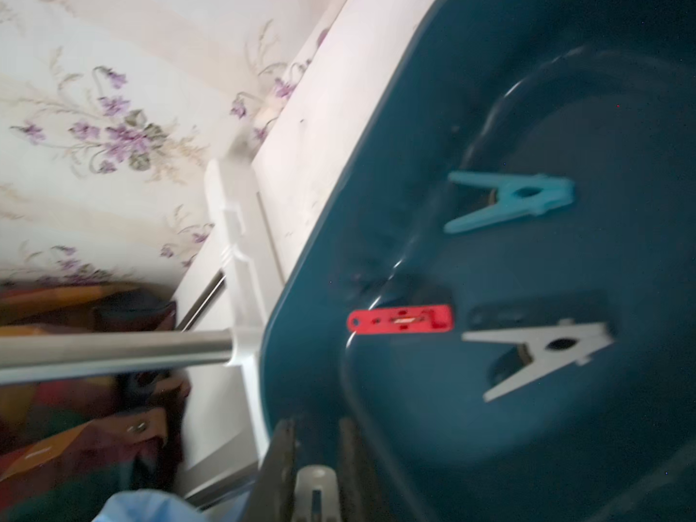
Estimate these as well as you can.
The photo places pixel (378, 443) at a depth of 20.2 cm.
Pixel (458, 56) sits 15.2 cm from the camera.
From the camera's viewpoint, the farther of pixel (213, 298) and pixel (141, 260) is pixel (141, 260).
The depth of pixel (560, 477) is 14.7 cm.
